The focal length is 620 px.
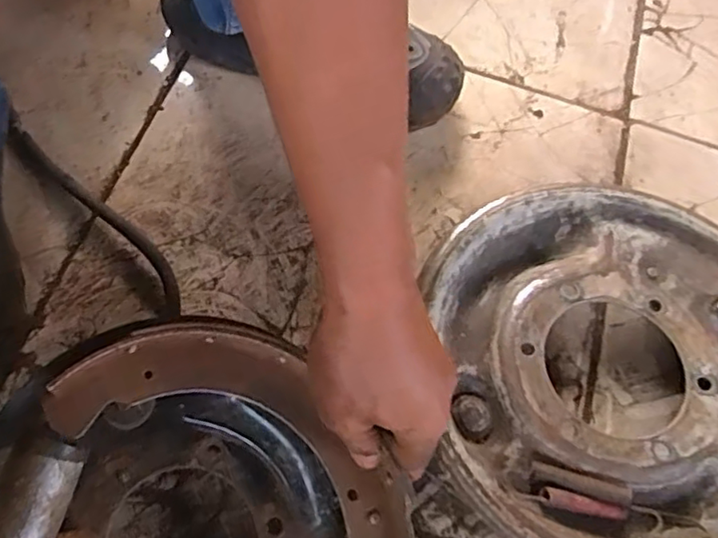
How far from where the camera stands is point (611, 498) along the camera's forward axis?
43.5 cm

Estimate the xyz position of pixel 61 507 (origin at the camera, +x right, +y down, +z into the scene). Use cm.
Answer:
(-16.5, 13.1, 32.8)

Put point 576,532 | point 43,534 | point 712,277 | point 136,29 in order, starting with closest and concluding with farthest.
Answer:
point 43,534
point 576,532
point 712,277
point 136,29

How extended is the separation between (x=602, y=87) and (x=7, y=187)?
56.2cm

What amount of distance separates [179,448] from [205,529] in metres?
0.070

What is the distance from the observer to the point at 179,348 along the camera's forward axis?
366 mm

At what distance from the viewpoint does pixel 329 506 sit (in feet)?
1.289

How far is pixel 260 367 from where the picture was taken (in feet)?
1.241

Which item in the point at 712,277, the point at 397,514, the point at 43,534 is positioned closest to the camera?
the point at 43,534

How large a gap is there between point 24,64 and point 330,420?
18.02 inches

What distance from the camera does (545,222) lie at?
51.2cm

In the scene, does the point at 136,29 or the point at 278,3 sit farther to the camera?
the point at 136,29

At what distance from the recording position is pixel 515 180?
1.853ft

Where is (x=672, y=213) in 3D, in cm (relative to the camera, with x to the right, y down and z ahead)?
(22.8, -4.5, 51.2)

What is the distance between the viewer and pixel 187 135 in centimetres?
52.6

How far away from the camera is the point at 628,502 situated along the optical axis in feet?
1.420

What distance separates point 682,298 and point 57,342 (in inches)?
18.02

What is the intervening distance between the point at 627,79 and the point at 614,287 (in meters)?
0.263

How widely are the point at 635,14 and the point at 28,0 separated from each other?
0.631 meters

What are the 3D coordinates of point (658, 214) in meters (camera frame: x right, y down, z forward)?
(0.219, -0.044, 0.513)

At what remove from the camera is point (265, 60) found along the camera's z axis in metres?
0.279

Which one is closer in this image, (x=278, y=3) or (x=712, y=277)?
(x=278, y=3)

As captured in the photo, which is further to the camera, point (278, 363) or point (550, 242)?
point (550, 242)
